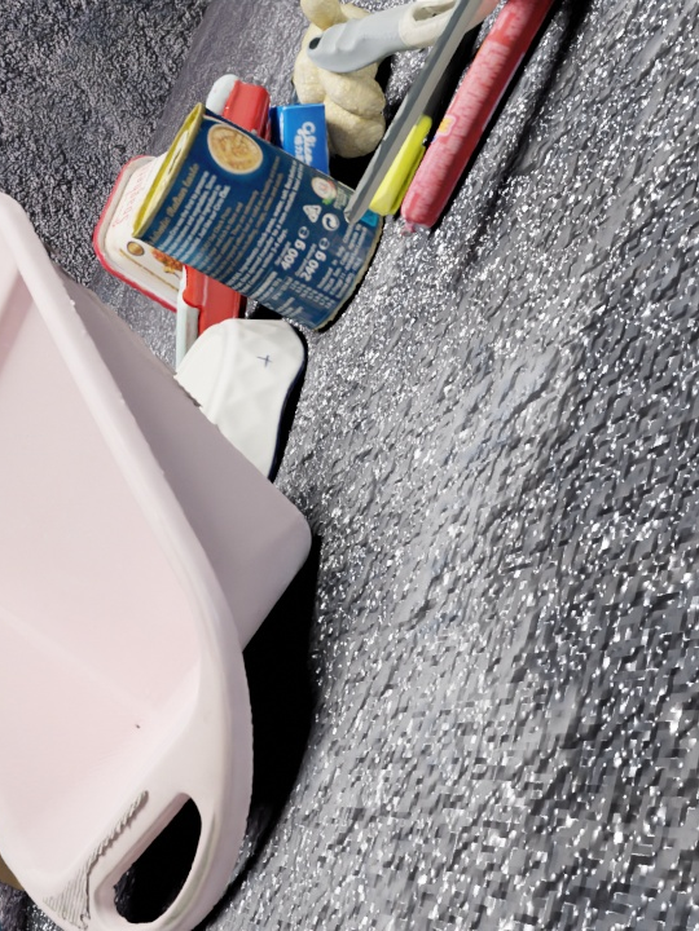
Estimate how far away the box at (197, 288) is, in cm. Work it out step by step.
Endpoints: (225, 75), (190, 349)
Real size ≈ 17.0 cm
Size in pixels = √((225 − 190)² + (349 − 75)²) = 276 px
Focal length ≈ 1190 px
Distance from the camera = focal length × real size ÷ size in pixels = 1190 × 17.0 ÷ 276 = 73.3 cm
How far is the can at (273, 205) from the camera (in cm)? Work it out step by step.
Endpoints: (160, 168), (365, 276)
Real size ≈ 12.0 cm
Size in pixels = √((365 − 160)² + (276 − 168)²) = 232 px
Distance from the camera = focal length × real size ÷ size in pixels = 1190 × 12.0 ÷ 232 = 61.6 cm
